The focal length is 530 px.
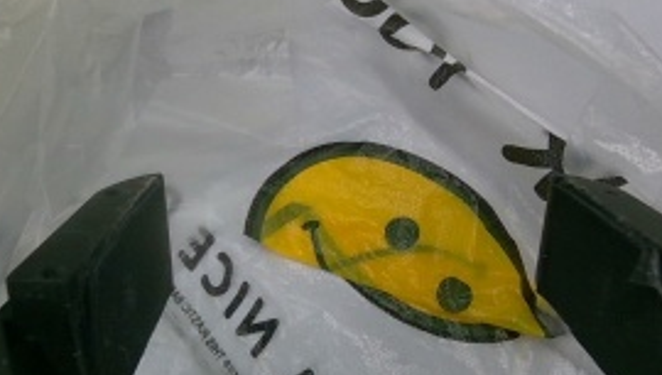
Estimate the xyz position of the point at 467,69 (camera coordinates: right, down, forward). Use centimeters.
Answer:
(4.9, -4.2, 19.2)

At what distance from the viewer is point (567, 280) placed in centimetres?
9.4

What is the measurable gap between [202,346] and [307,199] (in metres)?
0.062

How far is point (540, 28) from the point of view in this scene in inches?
5.68

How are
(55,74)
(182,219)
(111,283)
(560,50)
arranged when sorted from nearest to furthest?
(111,283) < (560,50) < (55,74) < (182,219)

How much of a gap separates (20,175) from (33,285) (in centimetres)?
13.8

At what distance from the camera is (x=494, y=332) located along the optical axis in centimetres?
17.0

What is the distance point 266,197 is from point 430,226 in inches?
2.35

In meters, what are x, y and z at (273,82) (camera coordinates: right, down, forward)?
(-0.023, -0.041, 0.209)

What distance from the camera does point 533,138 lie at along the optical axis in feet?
0.566

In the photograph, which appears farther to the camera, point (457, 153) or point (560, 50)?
point (457, 153)

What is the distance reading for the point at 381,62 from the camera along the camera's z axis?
0.205 meters

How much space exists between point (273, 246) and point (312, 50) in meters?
0.080

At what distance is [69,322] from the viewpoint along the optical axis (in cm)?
6.6

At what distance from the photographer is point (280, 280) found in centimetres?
18.4

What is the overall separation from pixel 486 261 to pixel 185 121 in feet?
0.403

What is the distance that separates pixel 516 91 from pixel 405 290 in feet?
0.250

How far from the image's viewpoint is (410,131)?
0.196 metres

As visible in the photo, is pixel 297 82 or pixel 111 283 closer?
pixel 111 283

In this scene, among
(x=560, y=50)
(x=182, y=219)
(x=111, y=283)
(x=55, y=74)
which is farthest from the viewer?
(x=182, y=219)

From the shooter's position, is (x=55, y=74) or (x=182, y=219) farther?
(x=182, y=219)

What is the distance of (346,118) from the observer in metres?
0.201

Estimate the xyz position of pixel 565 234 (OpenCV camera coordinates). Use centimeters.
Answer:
(4.1, 0.8, 9.4)
